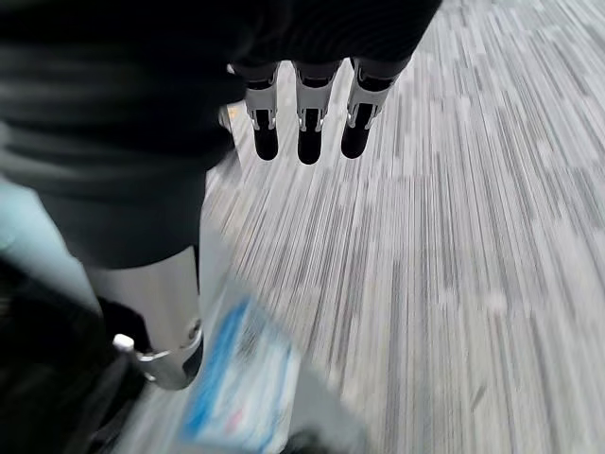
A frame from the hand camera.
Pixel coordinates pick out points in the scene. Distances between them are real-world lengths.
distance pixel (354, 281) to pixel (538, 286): 43.1 centimeters
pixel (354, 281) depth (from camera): 86.3 centimeters
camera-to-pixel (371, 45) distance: 6.1 centimeters
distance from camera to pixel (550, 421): 56.2 centimeters
